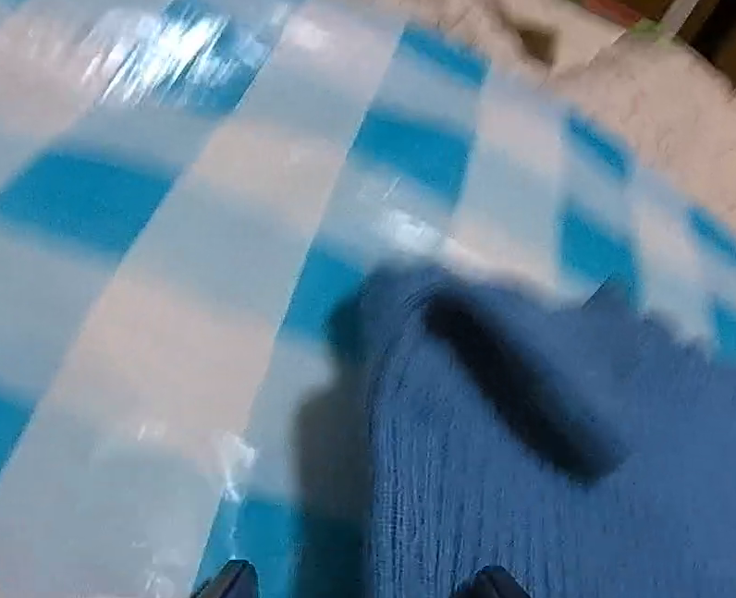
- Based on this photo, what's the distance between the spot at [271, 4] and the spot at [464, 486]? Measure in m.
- 0.281 metres.
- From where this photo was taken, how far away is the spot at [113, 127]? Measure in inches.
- 10.0 inches.
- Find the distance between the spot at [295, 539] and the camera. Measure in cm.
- 16.5 centimetres.
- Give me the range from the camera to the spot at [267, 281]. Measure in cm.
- 22.7 centimetres.
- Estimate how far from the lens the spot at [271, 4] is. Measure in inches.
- 13.3 inches.
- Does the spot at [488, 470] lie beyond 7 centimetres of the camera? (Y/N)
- Y.
